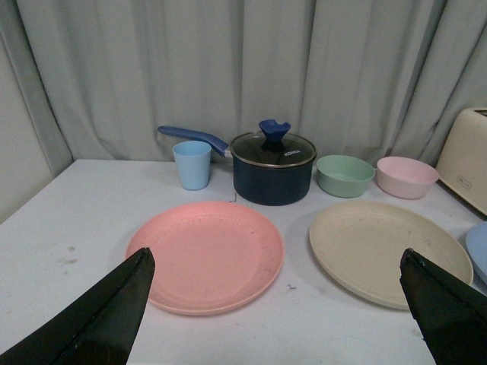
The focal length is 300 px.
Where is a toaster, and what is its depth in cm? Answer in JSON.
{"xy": [462, 163], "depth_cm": 60.2}
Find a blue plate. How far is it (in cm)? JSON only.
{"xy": [477, 235], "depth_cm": 49.7}
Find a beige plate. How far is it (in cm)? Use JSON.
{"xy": [361, 239], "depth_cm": 49.3}
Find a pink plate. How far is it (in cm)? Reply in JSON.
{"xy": [217, 250], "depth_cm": 46.8}
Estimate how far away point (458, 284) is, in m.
0.08
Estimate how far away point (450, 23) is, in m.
0.54
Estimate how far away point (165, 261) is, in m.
0.45
